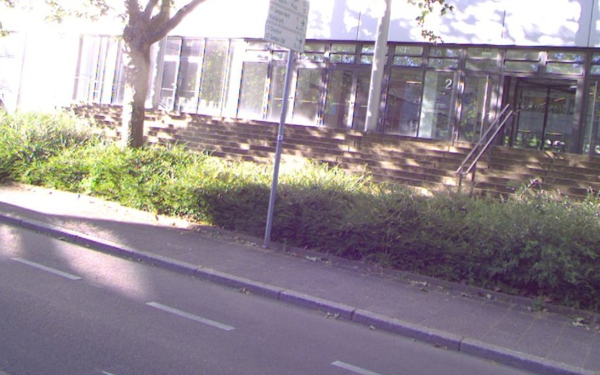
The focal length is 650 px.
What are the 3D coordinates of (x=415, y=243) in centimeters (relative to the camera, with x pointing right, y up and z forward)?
(151, -69, 861)

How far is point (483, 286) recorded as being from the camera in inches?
320

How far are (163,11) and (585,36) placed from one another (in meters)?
13.5

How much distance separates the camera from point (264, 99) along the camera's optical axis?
983 inches

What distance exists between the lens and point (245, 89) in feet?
85.0

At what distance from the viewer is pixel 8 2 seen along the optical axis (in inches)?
758

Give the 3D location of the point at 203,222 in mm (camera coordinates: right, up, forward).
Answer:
(-1562, -538, 10406)

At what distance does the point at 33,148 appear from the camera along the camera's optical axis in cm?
1221

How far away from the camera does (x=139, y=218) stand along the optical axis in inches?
410

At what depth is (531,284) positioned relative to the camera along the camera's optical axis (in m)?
8.02

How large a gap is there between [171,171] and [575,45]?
14003 millimetres

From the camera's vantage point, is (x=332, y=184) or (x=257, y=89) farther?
(x=257, y=89)

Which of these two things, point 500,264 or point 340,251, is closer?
point 500,264

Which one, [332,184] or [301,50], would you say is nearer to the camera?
[301,50]

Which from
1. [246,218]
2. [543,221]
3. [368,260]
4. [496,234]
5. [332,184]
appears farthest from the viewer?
[332,184]

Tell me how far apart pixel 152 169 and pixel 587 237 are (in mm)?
6942

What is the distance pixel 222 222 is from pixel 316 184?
62.9 inches

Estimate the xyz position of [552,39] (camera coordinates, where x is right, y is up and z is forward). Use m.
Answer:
(7.65, 4.33, 19.77)

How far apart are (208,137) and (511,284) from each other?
12.8 m

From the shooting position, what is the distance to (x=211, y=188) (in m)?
10.2

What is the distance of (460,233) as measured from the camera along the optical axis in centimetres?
856

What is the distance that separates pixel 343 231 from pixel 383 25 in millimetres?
10678

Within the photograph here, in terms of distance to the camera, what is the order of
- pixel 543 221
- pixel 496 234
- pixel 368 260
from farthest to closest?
pixel 368 260 > pixel 496 234 > pixel 543 221
